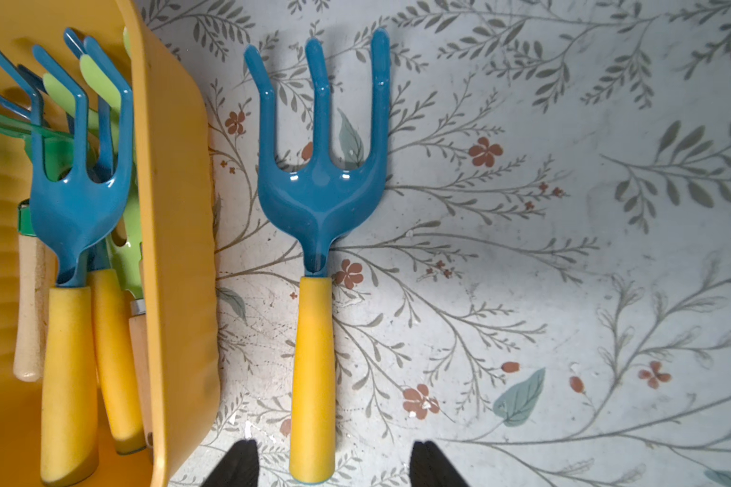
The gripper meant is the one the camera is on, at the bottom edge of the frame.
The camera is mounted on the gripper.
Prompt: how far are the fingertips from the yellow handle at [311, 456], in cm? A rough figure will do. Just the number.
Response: 8

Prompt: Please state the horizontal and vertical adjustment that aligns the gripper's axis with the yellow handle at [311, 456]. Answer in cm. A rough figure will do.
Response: 2 to the left and 7 down

